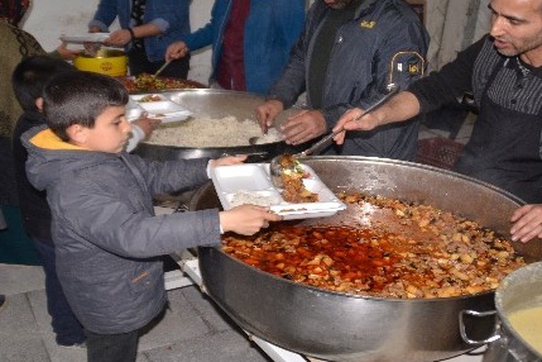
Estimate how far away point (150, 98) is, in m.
3.42
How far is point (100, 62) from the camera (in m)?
3.91
